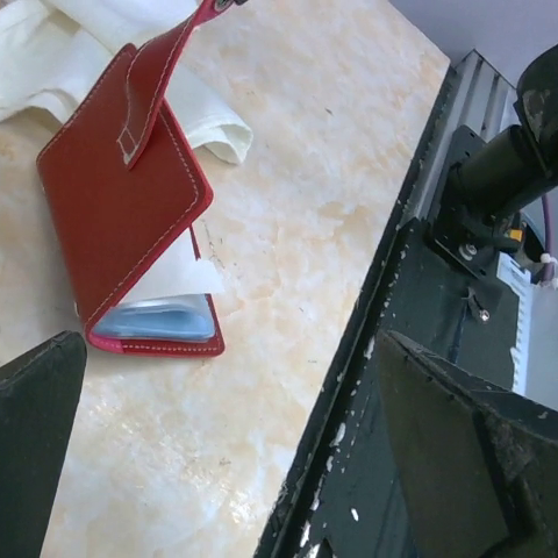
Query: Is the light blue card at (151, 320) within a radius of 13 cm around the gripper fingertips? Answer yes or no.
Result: Yes
